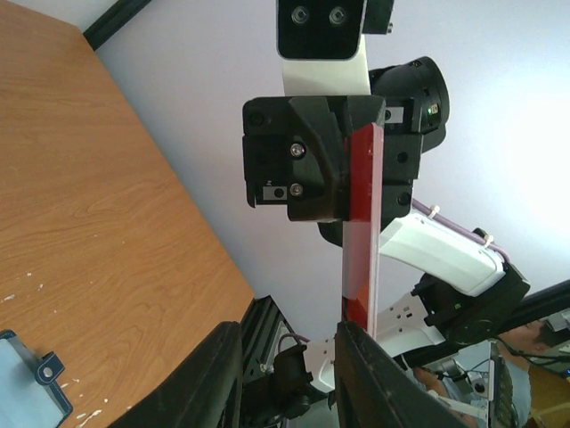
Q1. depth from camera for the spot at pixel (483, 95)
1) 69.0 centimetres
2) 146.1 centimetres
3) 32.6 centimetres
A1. 1) 69.0 centimetres

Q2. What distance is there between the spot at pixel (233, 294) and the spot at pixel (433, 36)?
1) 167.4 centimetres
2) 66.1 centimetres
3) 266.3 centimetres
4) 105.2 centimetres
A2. 2) 66.1 centimetres

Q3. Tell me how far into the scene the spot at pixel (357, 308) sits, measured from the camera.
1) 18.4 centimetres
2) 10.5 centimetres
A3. 2) 10.5 centimetres

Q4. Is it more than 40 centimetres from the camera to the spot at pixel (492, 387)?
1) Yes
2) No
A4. 1) Yes

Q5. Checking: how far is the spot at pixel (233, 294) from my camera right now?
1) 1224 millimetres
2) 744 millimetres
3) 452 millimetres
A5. 2) 744 millimetres

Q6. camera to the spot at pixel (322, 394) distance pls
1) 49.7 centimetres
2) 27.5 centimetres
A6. 1) 49.7 centimetres

